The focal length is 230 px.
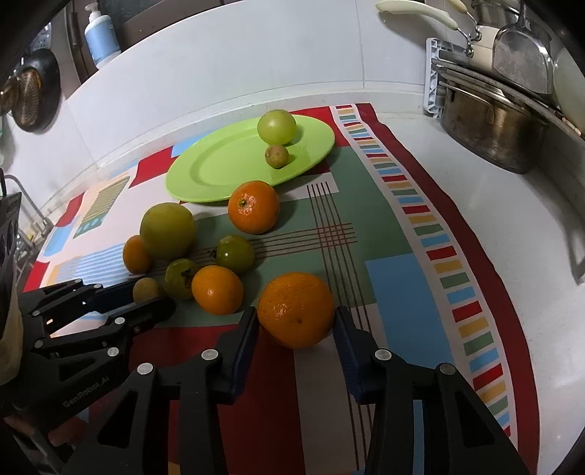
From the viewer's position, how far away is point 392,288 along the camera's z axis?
0.14 m

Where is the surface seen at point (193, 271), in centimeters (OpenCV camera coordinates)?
(-7.1, 1.4, 14.6)

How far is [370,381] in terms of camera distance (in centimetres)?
6.7

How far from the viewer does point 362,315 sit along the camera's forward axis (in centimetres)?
13.0

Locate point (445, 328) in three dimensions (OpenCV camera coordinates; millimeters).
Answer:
(94, 49, 113)

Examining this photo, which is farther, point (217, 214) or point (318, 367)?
point (217, 214)

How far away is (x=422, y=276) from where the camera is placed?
0.454 feet

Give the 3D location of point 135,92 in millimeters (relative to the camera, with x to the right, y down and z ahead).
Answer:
(-294, -291, 254)

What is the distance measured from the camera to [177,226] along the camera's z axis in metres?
0.16

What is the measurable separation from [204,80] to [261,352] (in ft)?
1.33

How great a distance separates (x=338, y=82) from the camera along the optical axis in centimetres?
30.8

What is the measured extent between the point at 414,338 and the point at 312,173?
0.605ft

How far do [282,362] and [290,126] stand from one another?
0.820 ft

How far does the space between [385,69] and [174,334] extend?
482mm

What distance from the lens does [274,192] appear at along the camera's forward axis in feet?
0.55

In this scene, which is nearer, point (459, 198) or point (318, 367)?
point (318, 367)

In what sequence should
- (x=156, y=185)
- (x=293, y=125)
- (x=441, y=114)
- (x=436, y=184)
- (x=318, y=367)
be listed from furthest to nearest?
(x=441, y=114) → (x=156, y=185) → (x=293, y=125) → (x=436, y=184) → (x=318, y=367)

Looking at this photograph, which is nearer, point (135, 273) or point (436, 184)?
point (135, 273)

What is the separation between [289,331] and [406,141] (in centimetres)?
29.2

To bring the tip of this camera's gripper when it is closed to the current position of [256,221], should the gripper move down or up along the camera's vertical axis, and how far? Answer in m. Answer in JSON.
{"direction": "up", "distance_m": 0.058}

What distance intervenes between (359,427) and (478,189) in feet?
0.85

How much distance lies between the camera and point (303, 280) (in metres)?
0.11

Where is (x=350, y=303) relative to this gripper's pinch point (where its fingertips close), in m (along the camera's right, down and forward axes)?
(0.033, -0.003, 0.007)

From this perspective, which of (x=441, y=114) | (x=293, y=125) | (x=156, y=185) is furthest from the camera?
(x=441, y=114)

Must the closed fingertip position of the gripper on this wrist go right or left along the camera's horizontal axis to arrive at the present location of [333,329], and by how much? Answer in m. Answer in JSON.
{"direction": "right", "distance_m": 0.019}

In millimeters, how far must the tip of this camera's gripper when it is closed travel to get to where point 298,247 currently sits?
57

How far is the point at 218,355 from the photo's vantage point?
0.07m
